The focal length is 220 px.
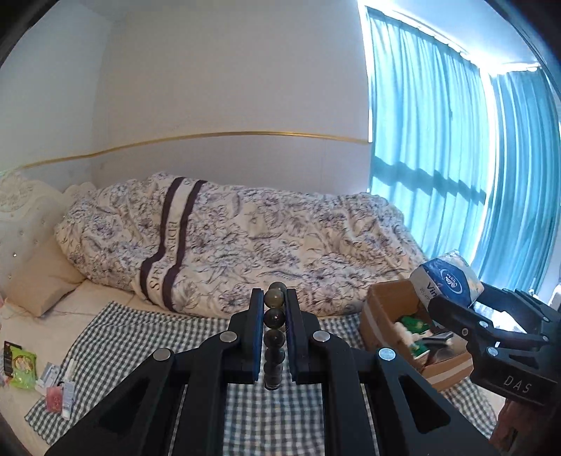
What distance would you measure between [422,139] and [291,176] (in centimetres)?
109.1

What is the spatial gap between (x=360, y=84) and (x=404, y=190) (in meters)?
0.827

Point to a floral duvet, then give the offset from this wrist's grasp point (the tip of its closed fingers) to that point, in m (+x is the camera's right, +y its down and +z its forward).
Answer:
(245, 239), offset (-0.098, -0.041, 0.689)

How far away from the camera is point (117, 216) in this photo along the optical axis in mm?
767

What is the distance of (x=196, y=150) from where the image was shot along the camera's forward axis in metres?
1.206

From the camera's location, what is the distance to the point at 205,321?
1.827ft

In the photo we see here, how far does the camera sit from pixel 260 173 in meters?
1.268

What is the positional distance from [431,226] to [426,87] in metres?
1.177

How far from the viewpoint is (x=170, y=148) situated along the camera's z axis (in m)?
1.193

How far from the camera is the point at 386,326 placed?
14.28 inches

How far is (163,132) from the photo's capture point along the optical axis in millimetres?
1164

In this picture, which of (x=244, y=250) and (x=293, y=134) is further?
(x=293, y=134)

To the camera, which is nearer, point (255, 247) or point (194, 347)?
point (194, 347)

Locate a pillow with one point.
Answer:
[39, 281]

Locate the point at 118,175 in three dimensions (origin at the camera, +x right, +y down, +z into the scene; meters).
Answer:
(-1.116, -0.474, 1.232)

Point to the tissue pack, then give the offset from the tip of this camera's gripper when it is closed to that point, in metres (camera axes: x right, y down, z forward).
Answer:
[445,281], offset (0.128, -0.005, -0.011)

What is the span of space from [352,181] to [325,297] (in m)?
0.961

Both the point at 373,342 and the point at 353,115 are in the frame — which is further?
the point at 353,115

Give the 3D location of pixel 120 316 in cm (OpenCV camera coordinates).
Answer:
(-47.2, 23.5, 52.3)

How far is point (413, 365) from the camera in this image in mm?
259

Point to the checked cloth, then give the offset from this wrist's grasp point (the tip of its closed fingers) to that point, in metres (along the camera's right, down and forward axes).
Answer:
(140, 333), offset (-0.367, 0.226, 0.354)
